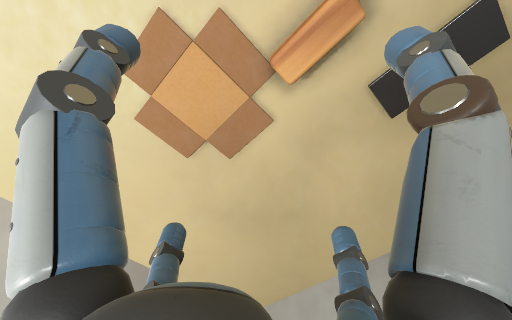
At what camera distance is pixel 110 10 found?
327 mm

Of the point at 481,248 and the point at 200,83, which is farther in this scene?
the point at 200,83

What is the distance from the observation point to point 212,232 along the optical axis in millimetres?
589

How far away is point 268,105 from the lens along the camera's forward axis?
15.69 inches

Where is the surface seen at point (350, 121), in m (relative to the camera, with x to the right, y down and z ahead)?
(0.169, -0.069, 0.411)

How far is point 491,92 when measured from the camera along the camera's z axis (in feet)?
0.209

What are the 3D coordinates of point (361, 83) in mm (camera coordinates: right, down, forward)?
(172, -125, 374)

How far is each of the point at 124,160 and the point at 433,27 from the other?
575mm

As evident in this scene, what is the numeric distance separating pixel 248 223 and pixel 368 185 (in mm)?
289

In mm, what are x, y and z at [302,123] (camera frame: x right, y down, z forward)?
(84, -66, 416)

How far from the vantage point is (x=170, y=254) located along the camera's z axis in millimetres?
180

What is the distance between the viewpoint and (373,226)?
22.12 inches

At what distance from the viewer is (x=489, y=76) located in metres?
0.363

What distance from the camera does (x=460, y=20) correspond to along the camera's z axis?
12.52 inches

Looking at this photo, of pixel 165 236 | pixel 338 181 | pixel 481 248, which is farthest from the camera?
pixel 338 181

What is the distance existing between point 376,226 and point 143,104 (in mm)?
579

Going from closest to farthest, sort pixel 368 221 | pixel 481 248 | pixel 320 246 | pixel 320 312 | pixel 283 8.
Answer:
pixel 481 248 → pixel 283 8 → pixel 368 221 → pixel 320 246 → pixel 320 312

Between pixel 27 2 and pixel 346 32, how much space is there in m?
0.445

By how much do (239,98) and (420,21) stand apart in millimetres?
283

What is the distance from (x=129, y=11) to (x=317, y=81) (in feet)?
0.972

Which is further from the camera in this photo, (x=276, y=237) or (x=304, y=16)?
(x=276, y=237)

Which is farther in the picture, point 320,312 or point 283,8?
point 320,312

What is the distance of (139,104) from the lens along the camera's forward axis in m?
0.403
